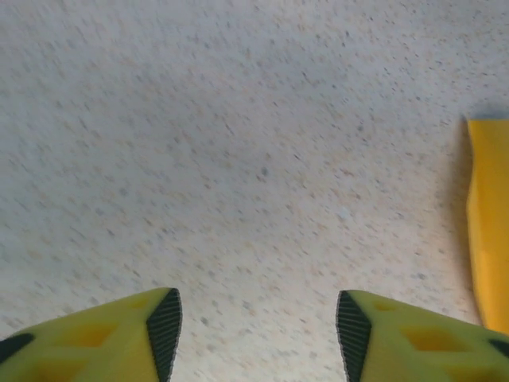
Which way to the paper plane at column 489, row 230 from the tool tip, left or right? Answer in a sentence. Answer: Pretty sure it's right.
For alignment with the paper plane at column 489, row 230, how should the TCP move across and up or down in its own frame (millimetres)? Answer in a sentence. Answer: The gripper should go 174 mm to the right and 59 mm down.
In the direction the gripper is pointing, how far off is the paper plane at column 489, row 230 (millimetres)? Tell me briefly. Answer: 129 mm in the pointing direction.
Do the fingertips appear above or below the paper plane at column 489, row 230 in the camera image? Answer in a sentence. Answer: The fingertips appear below the paper plane at column 489, row 230 in the camera image.
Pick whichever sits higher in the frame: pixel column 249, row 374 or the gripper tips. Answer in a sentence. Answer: The gripper tips are higher in the frame.
